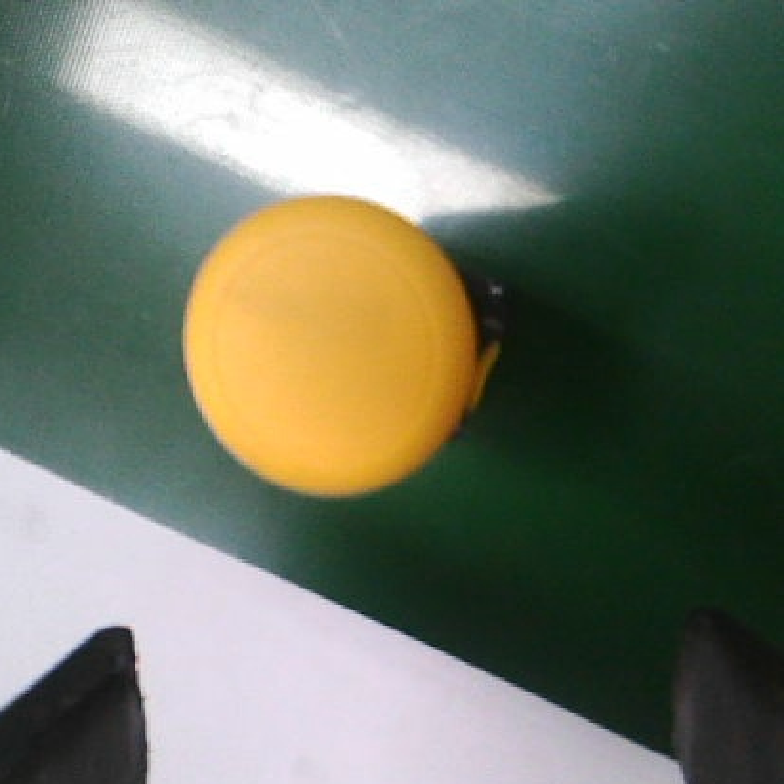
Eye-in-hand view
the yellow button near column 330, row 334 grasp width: 3.3 centimetres
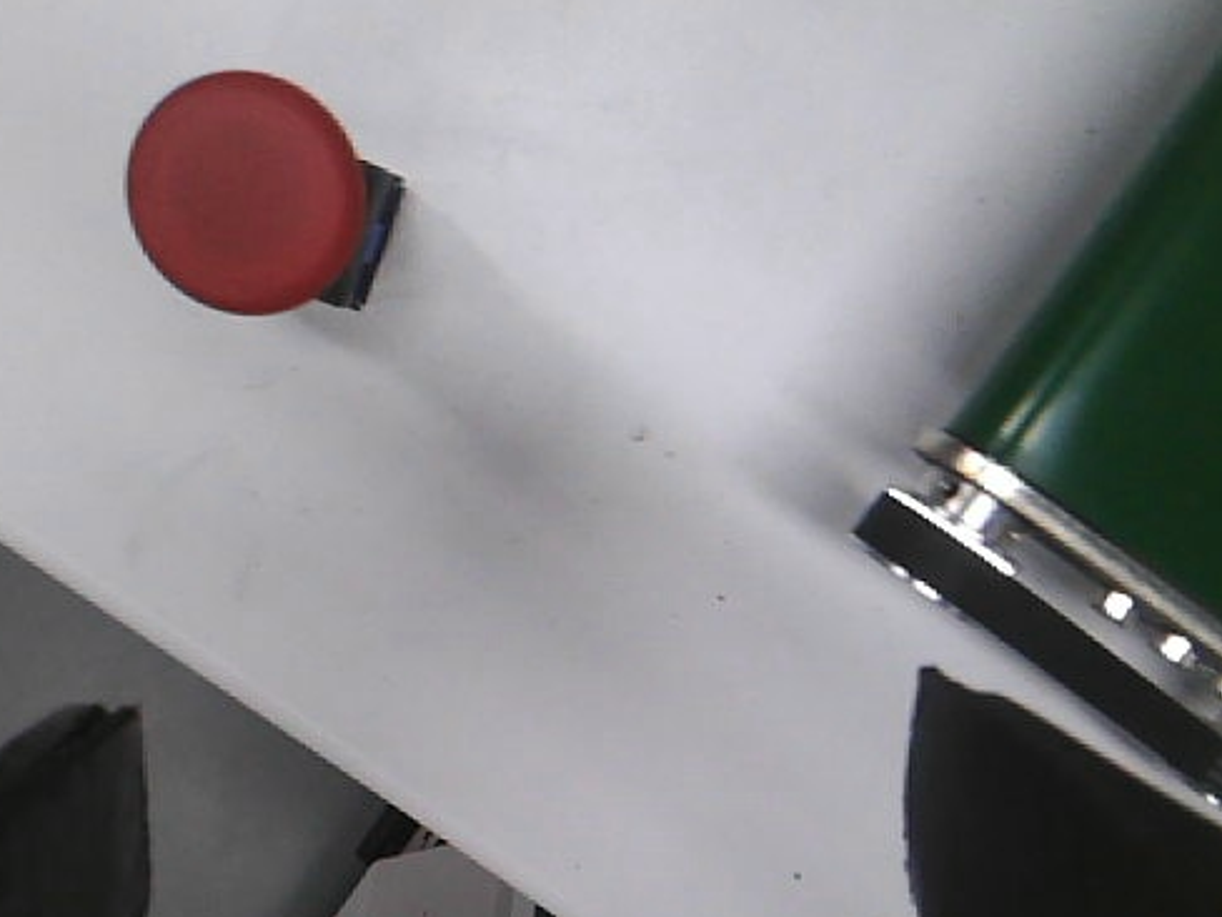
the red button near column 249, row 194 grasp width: 3.7 centimetres
